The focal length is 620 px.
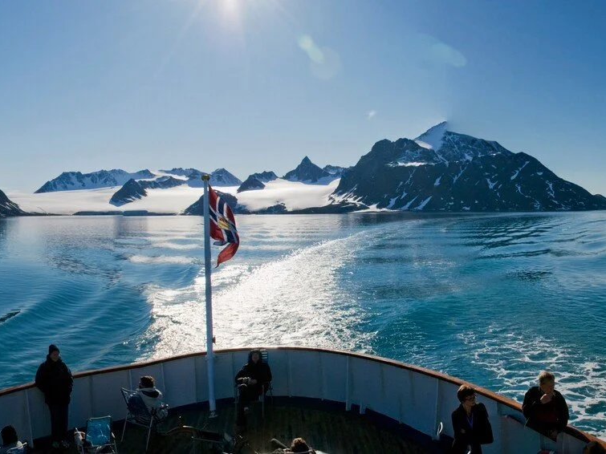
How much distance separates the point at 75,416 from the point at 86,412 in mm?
194

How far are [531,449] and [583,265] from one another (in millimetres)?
47788

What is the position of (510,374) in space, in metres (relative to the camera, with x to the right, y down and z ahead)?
(7.08, 5.02, 21.09)

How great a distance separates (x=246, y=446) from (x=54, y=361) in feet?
11.4

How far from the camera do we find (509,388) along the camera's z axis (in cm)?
1965

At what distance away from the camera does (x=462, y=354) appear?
23.7 meters

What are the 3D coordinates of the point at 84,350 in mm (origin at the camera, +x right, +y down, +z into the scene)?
(-9480, 5378, 27061)

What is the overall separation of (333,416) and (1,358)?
18812mm

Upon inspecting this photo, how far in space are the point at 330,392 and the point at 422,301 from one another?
23.6 metres

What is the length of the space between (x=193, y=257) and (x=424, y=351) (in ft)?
156

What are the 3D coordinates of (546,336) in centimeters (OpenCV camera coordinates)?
(1021, 461, 2599)

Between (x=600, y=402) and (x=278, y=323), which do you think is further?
(x=278, y=323)

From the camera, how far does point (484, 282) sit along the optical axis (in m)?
42.2

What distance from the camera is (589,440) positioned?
7.74m

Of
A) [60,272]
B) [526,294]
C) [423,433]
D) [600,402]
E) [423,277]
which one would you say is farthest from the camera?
[60,272]

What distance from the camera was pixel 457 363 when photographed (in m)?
22.5

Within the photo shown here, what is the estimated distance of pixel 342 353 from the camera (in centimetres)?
1188

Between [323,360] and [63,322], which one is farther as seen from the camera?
[63,322]

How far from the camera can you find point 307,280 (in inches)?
1855

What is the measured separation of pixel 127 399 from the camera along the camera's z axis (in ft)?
34.4

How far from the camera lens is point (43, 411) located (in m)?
10.8

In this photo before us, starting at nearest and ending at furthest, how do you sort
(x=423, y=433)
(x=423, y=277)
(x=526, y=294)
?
(x=423, y=433), (x=526, y=294), (x=423, y=277)

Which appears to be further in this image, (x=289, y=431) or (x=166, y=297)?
(x=166, y=297)
